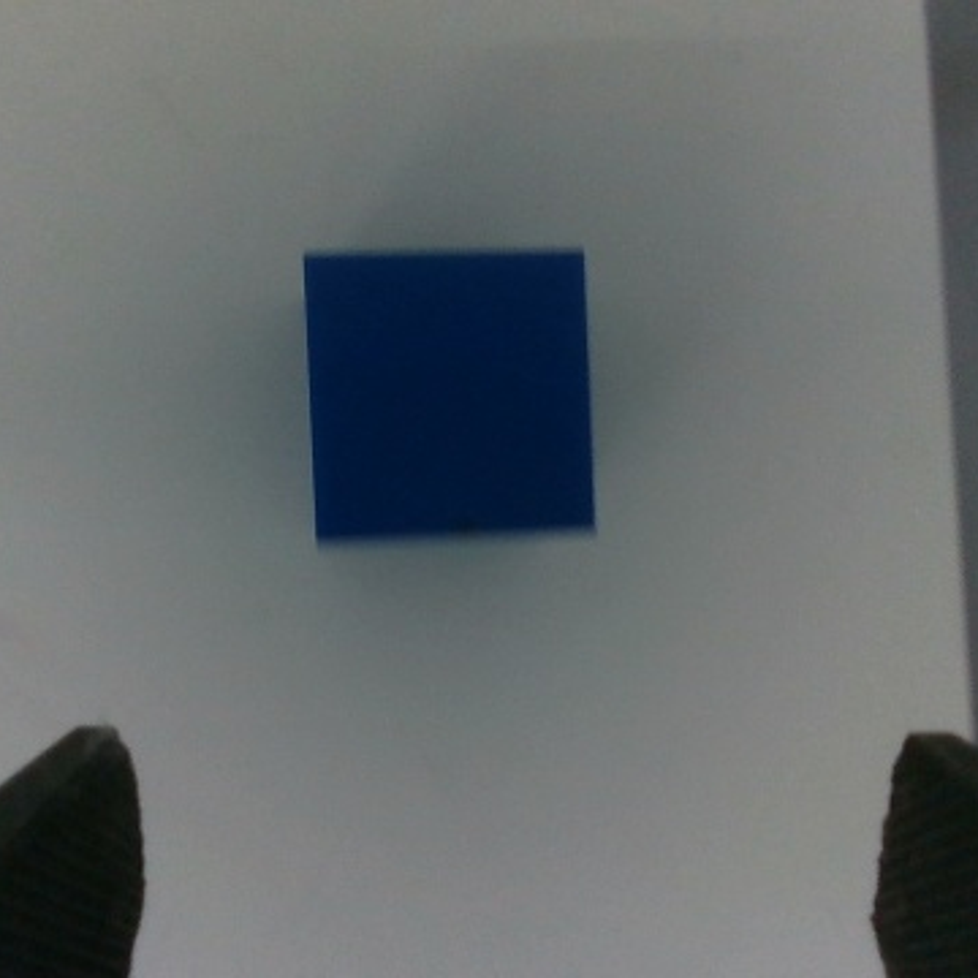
**Question:** Width of the blue cube please. Report lengths in cm. Digits only.
**Answer:** 5.1

